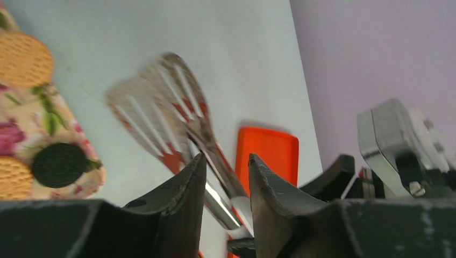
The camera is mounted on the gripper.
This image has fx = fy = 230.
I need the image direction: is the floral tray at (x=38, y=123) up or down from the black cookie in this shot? up
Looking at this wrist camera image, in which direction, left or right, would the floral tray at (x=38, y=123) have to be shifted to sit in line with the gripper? right
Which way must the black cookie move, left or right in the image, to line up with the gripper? right
